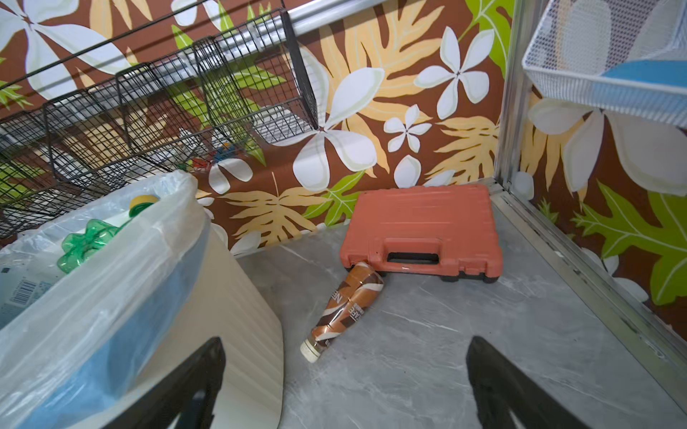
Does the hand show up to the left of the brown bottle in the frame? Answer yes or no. Yes.
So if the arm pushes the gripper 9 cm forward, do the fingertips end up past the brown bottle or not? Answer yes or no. No.
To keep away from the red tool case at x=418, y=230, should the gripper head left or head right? Left.
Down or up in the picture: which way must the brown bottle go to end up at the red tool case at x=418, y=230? Up.
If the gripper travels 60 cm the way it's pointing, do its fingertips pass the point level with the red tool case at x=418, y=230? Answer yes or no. Yes.
